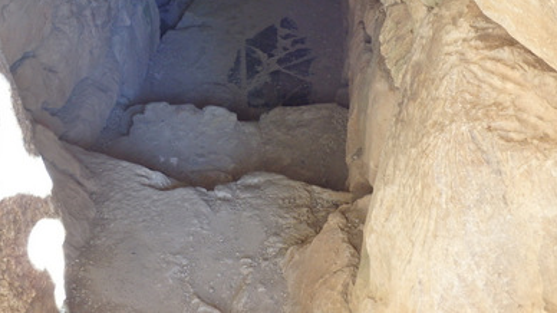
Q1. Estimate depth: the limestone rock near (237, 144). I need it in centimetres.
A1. 348.2 cm

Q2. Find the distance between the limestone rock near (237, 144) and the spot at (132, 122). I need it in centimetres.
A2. 41.9 cm

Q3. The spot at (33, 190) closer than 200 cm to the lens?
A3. Nope

